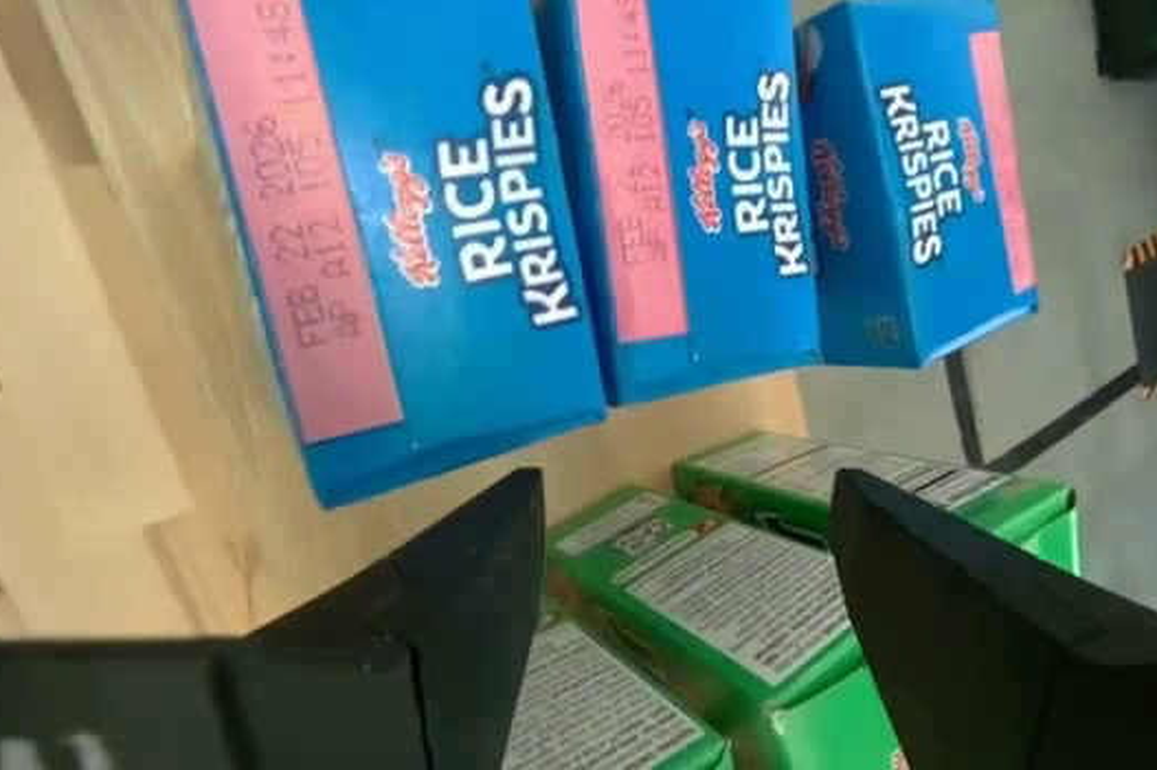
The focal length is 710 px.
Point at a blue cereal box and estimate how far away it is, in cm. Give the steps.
Pixel: (376, 93)
Edge pixels: (244, 246), (561, 173)
Size in the image = √((561 − 244)² + (246 − 173)²) = 325 px
Physical size ≈ 4.2 cm
Depth = focal length × physical size ÷ size in the image = 710 × 4.2 ÷ 325 = 9.2 cm
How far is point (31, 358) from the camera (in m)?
0.28
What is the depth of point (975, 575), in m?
0.07
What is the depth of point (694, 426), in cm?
25.9
